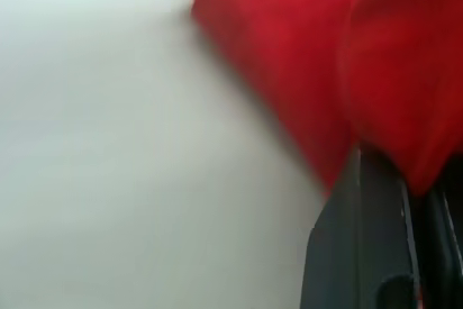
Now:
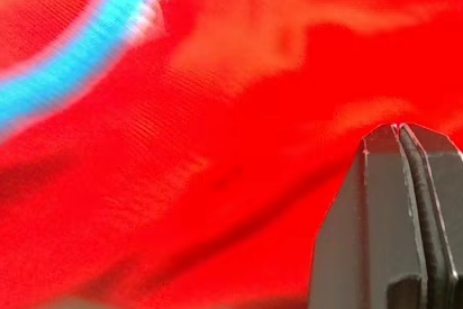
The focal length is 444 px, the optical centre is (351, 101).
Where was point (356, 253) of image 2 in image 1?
on the gripper
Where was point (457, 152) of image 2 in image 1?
moved
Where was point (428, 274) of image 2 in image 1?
on the gripper
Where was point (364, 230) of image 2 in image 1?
on the gripper
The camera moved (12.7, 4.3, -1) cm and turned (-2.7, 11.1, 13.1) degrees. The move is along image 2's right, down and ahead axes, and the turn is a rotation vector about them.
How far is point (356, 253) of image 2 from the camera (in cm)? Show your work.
In image 1: it moves with the camera, so can't triangulate
Depth by eye ≈ 5.9 cm
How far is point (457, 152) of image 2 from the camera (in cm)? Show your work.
In image 1: it moved, so can't triangulate
Depth by eye ≈ 7.4 cm
